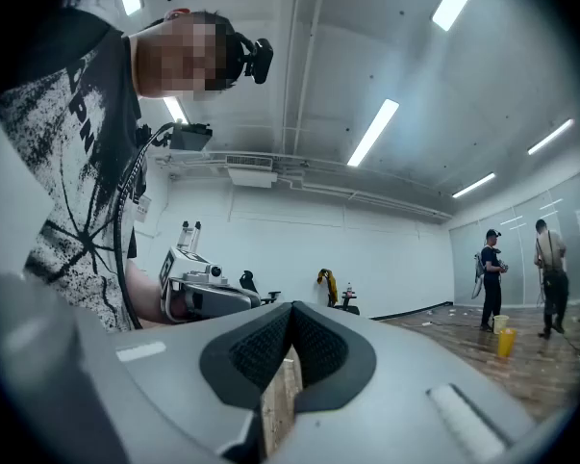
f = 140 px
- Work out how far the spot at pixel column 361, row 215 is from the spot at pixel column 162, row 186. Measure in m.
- 5.638 m
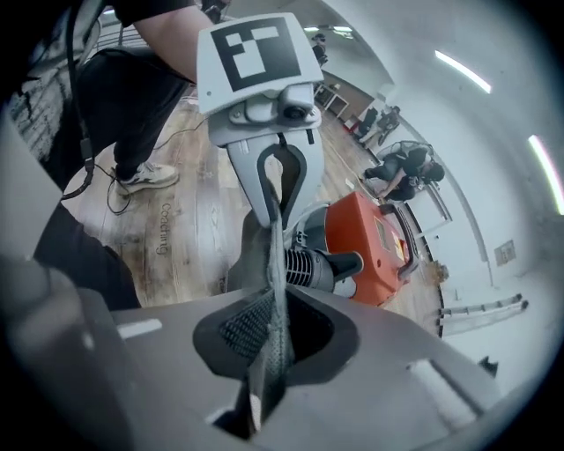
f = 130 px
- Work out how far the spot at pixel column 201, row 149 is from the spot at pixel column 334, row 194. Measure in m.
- 0.946 m
